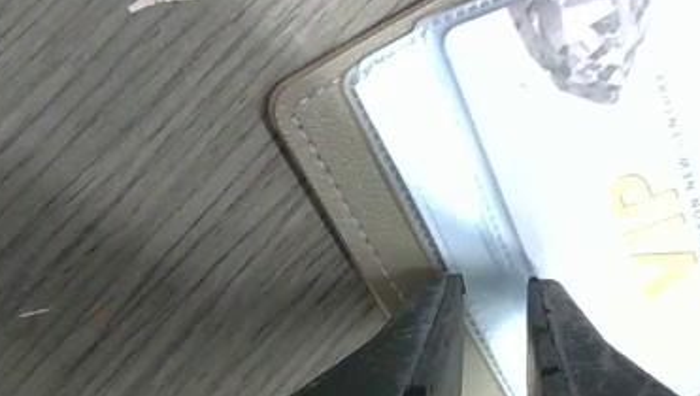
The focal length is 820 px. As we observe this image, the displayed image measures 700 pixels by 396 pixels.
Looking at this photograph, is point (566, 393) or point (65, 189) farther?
point (65, 189)

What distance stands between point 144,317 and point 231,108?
3.5cm

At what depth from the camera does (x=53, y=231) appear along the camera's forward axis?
0.412 feet

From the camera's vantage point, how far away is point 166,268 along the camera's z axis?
5.23 inches

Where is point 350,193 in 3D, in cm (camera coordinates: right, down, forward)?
(0.1, -0.1, 13.9)

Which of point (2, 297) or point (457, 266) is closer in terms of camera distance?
point (2, 297)

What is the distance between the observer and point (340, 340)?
14.8 cm

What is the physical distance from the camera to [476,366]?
15.8cm

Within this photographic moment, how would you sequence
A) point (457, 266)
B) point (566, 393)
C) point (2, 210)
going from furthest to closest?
point (457, 266), point (2, 210), point (566, 393)

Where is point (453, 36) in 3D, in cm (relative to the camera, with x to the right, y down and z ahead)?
(1.7, -2.7, 13.4)

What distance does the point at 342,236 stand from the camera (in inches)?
5.59

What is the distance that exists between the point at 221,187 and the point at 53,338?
0.107 feet

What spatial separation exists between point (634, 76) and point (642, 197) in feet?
0.076

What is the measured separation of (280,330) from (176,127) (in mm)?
39

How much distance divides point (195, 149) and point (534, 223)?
6.0 centimetres

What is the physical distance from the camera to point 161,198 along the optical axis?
130mm

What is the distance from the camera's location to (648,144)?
14.2 cm

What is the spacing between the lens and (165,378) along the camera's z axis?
0.452ft

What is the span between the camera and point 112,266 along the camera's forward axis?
0.130m

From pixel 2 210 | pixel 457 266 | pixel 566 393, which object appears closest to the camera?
pixel 566 393

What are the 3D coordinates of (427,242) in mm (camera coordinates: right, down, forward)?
(14, 8, 145)
